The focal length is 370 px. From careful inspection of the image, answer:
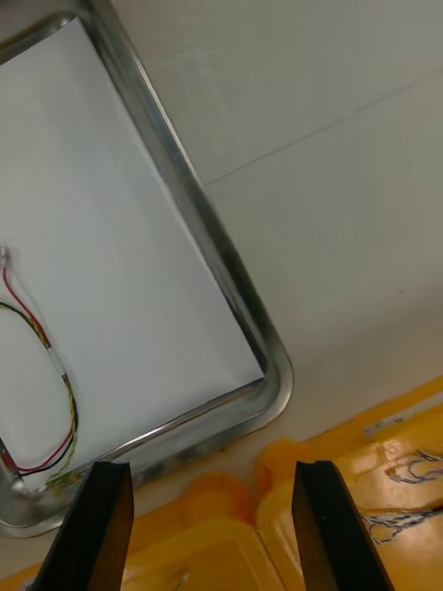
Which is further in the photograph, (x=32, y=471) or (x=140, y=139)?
(x=32, y=471)

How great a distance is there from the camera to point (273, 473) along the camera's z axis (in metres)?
0.27

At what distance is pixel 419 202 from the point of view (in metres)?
0.28

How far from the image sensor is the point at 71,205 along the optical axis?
0.27 metres

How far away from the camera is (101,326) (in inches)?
11.10

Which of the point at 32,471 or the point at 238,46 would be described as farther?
the point at 32,471

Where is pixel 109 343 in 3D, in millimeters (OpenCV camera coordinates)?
(-81, 37, 283)

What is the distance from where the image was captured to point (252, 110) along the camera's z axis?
0.895ft

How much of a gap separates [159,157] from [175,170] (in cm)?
2.7

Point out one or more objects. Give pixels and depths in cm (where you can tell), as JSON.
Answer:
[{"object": "metal tray", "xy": [232, 277], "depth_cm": 25.2}, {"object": "red-yellow cable", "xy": [70, 406]}]

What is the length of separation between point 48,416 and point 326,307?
23.6 centimetres

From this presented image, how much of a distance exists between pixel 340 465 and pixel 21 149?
31.3 centimetres

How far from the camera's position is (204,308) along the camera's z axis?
28.2 cm

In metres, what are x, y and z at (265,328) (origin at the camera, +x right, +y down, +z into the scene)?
(0.036, 0.023, 0.254)

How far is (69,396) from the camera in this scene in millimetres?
286

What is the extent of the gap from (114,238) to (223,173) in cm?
9.6

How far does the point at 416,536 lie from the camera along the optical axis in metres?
0.30

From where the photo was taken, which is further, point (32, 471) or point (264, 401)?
point (32, 471)
